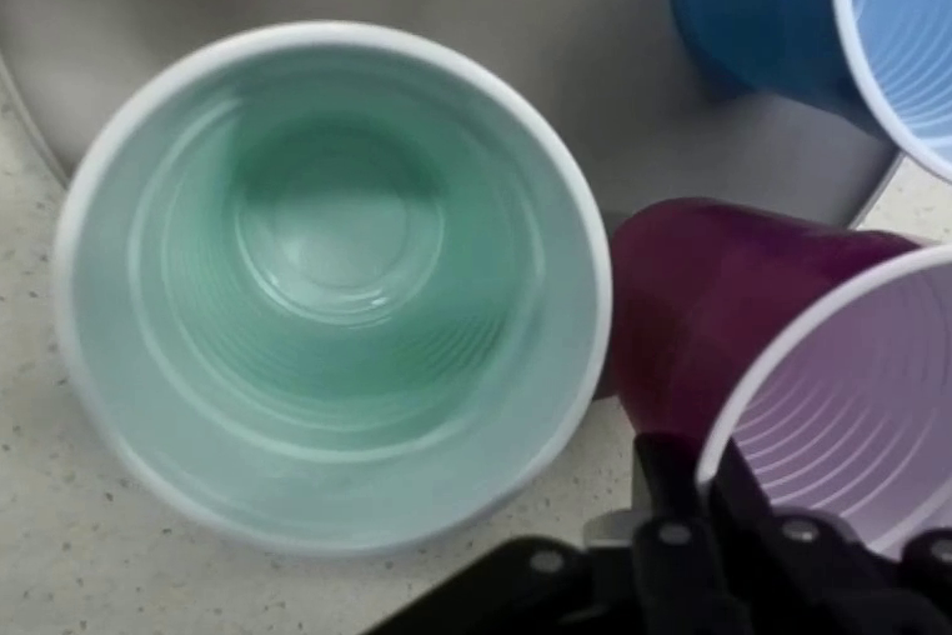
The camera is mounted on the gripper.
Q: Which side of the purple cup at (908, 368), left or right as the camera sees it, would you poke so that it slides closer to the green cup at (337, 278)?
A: right
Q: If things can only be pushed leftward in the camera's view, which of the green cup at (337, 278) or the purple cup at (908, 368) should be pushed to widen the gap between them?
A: the green cup
